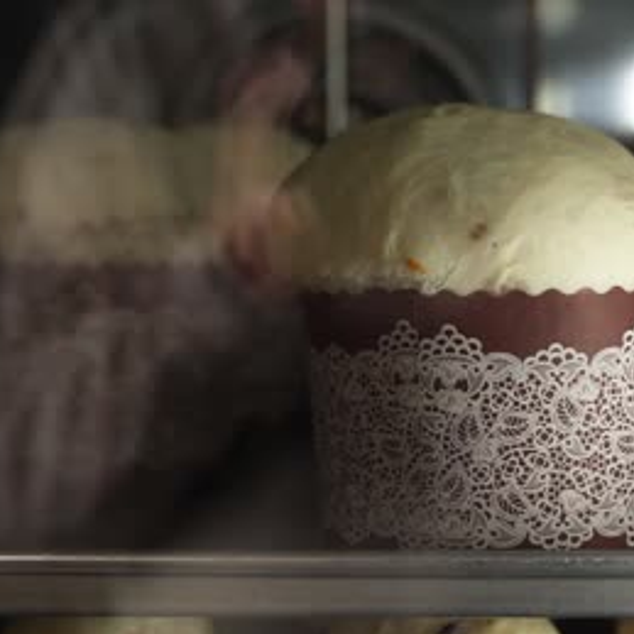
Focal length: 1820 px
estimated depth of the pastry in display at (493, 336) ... 0.712 m
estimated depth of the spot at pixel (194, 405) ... 0.798 m
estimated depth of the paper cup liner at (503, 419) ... 0.719 m
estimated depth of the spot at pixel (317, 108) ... 1.022 m
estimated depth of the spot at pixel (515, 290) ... 0.709 m
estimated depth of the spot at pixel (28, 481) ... 0.767 m
